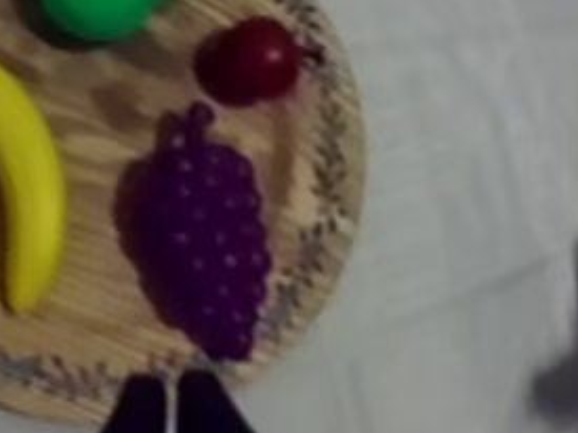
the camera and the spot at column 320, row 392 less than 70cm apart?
Yes.
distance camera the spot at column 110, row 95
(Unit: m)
I'd estimate 0.449m.
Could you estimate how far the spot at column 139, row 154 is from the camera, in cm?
About 45.2cm from the camera.
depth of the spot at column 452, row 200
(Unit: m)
Approximately 0.560m.
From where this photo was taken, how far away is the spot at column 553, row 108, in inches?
It's about 24.7in away.
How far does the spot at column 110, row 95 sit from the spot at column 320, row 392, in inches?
Best guess: 8.5in.
